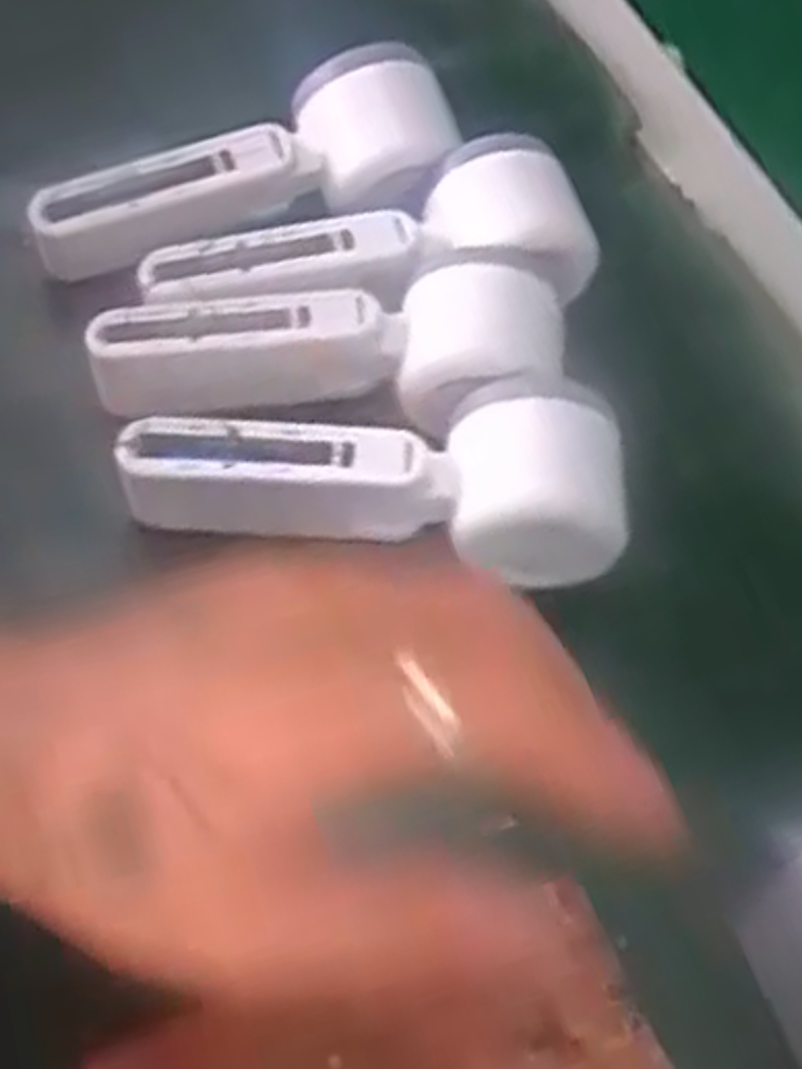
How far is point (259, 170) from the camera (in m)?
0.529
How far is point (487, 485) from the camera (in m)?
0.455
